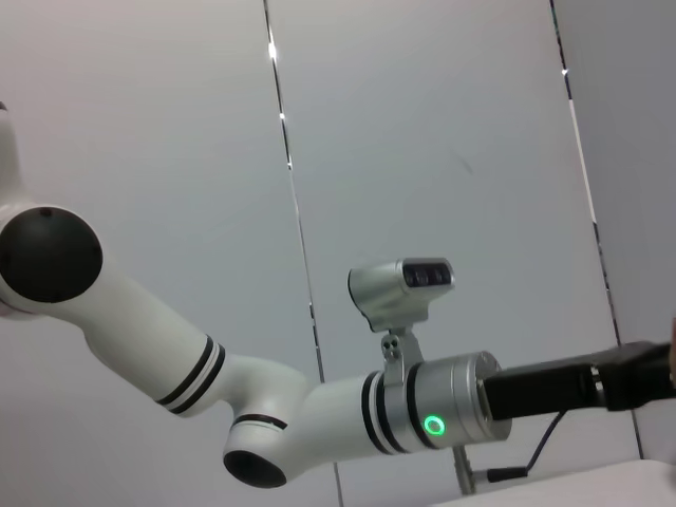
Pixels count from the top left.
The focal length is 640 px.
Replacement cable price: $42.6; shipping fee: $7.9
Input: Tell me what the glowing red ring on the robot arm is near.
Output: The ring is green, not red; it's near the camera mount.
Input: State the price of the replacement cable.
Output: $42.6
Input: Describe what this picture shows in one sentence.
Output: A white robot arm with dark bands and a silver camera mounted near its end extends in front of pale grey wall panels.
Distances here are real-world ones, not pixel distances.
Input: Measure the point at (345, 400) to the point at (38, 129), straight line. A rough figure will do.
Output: 550 millimetres
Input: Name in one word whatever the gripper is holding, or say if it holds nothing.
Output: Nothing
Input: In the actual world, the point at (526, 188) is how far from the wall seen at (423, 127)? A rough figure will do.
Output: 161 millimetres
